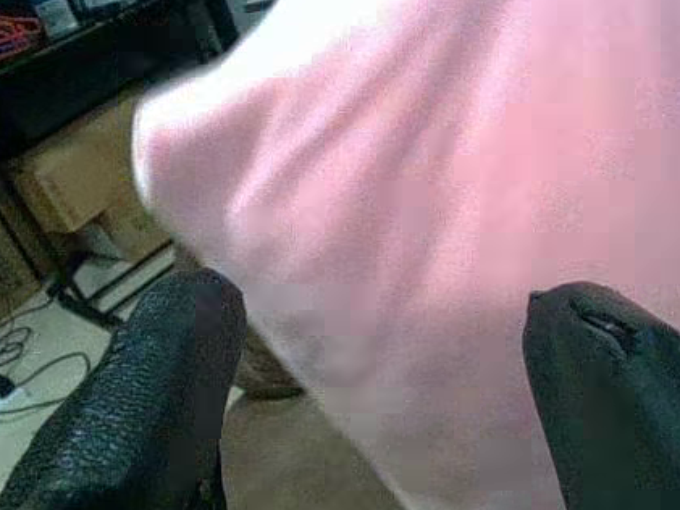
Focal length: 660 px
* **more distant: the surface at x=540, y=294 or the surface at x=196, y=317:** surface at x=540, y=294
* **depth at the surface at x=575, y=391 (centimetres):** 8.5
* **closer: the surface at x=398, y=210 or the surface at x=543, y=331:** surface at x=543, y=331
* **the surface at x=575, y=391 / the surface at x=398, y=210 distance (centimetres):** 9.9
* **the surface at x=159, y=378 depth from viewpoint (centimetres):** 6.8
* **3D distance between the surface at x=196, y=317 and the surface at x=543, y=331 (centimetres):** 5.0
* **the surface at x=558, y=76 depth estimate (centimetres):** 17.6
